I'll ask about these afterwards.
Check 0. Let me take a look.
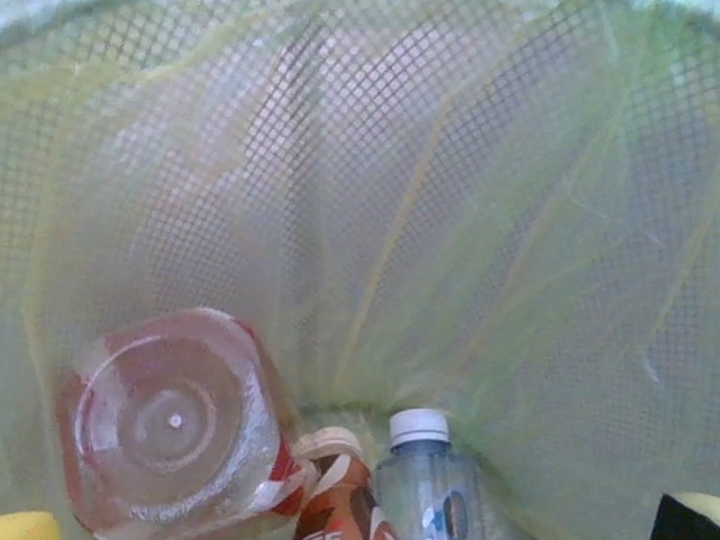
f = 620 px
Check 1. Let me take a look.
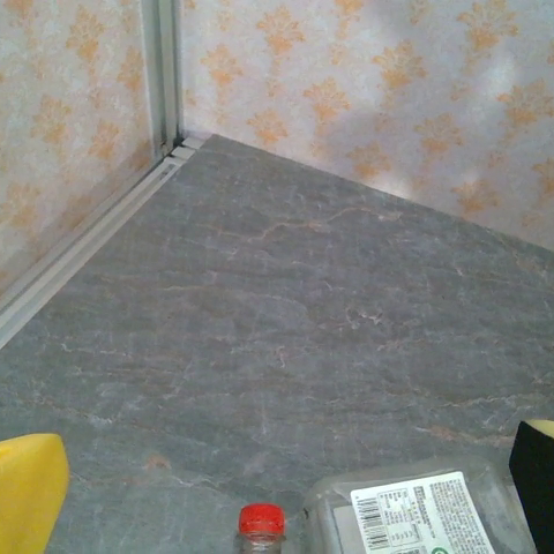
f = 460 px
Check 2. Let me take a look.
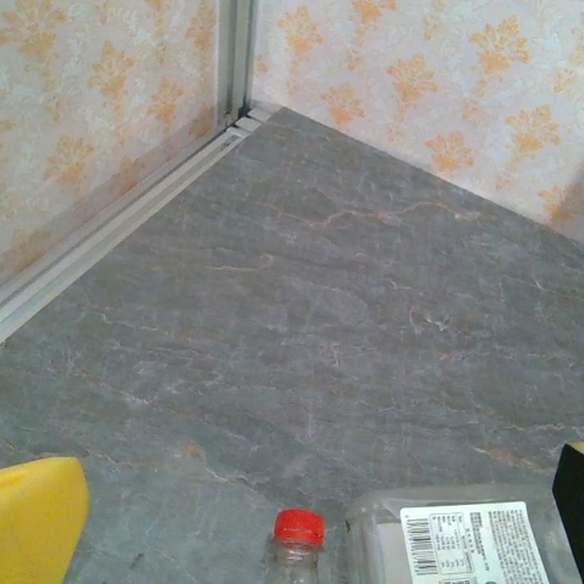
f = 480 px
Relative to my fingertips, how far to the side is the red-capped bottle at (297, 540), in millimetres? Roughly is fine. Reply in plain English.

Just about 12 mm left.

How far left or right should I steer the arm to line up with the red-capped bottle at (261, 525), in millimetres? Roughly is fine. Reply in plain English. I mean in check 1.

Around 16 mm left.

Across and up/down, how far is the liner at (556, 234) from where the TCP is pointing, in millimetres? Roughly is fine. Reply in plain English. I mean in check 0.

I'd say 65 mm right and 4 mm up.

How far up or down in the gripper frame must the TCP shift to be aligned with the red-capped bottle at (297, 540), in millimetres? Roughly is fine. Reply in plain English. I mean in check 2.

Move 179 mm down.

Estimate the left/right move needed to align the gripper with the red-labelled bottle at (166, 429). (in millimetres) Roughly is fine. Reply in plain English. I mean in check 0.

For the red-labelled bottle at (166, 429): 55 mm left.

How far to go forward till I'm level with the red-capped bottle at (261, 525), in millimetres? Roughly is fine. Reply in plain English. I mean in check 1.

Roughly 122 mm ahead of the tips.

